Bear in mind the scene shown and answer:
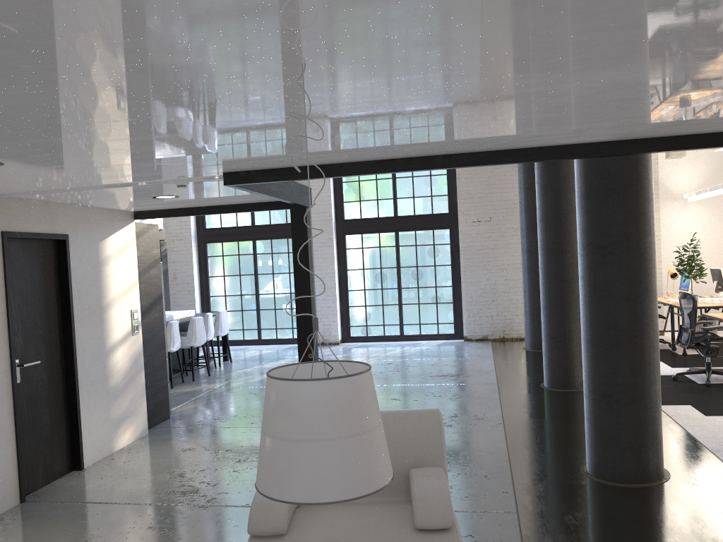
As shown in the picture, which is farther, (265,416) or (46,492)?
(46,492)

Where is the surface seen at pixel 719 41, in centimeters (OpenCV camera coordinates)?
(110, -74, 193)

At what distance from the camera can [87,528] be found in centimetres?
412

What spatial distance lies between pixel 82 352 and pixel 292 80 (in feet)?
13.8

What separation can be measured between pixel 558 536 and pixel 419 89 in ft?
9.01

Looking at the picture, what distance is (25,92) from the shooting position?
6.81 ft

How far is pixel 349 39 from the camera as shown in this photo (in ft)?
5.72

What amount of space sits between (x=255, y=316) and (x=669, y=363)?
26.0 ft

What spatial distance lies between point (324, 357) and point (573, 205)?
5288 millimetres

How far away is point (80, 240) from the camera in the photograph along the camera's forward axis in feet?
18.0

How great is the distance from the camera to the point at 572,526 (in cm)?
378

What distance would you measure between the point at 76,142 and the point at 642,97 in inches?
99.2

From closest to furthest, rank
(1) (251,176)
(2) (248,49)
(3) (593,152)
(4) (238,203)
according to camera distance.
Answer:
(2) (248,49) → (3) (593,152) → (1) (251,176) → (4) (238,203)

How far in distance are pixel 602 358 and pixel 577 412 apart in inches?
85.2

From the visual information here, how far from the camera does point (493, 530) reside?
378 cm

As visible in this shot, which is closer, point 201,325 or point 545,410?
point 545,410

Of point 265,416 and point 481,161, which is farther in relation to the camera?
point 481,161

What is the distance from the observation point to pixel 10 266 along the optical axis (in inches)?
186

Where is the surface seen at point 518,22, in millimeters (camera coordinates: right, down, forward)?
(420, -692, 1676)

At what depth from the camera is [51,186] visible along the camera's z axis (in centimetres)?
430

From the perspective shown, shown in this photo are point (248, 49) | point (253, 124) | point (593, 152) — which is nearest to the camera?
point (248, 49)

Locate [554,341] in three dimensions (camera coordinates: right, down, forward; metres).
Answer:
(2.30, 0.72, 7.47)

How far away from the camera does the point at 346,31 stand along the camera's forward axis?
1677 millimetres
